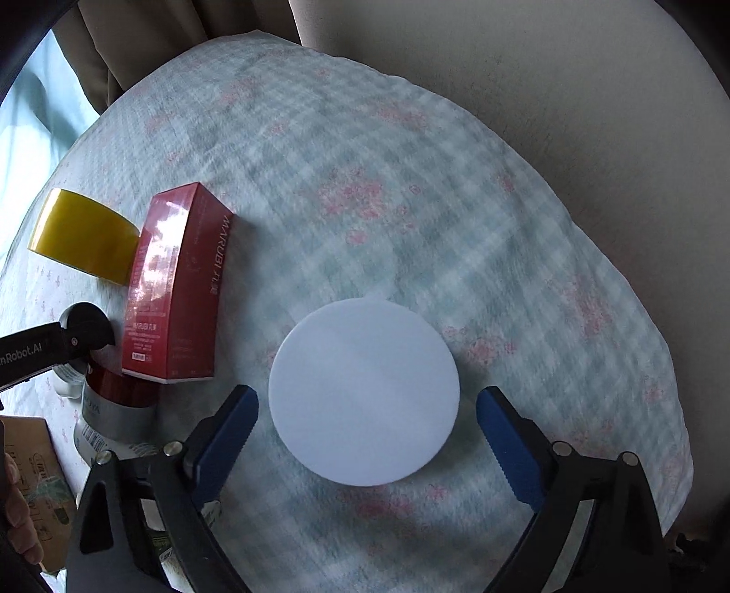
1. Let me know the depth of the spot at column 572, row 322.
13 centimetres
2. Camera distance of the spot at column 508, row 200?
15 centimetres
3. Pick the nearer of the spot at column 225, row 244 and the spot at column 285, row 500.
The spot at column 285, row 500
